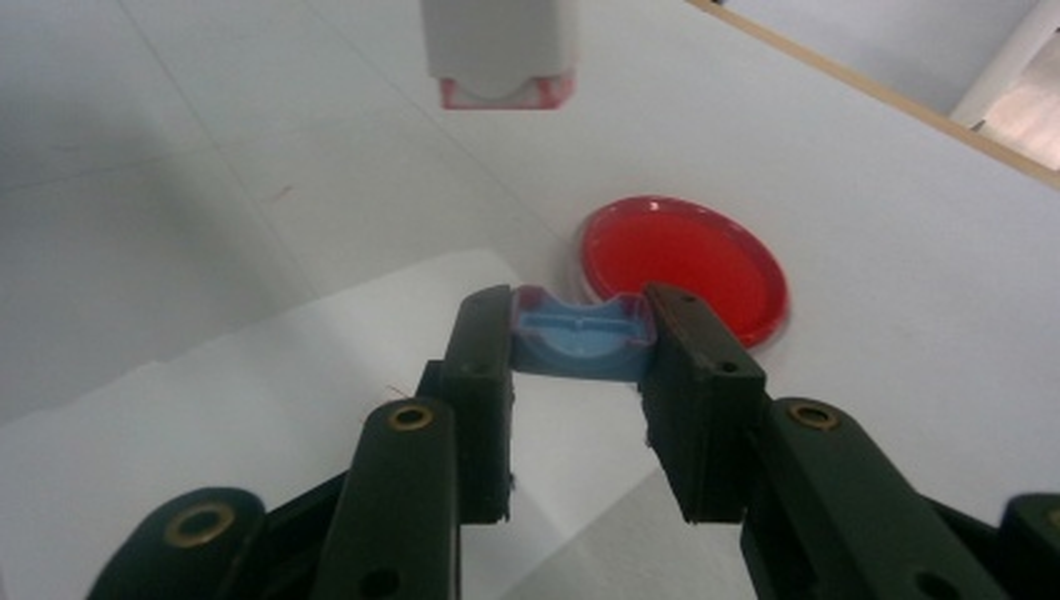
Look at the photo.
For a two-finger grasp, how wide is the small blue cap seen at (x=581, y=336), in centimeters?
roughly 1.1cm
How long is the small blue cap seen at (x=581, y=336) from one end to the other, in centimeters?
roughly 2.3cm
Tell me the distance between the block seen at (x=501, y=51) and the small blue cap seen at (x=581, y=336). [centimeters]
roughly 5.0cm
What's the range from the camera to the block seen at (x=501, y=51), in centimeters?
roughly 9.1cm
